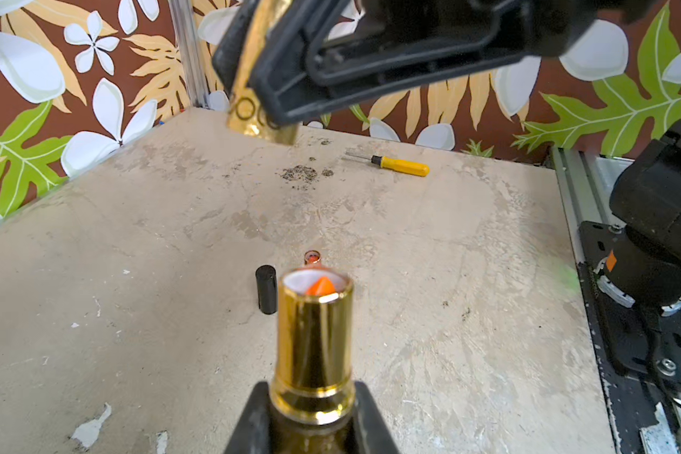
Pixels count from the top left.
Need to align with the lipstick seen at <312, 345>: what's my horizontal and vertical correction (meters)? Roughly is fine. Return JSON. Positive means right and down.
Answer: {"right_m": 0.00, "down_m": -0.03}
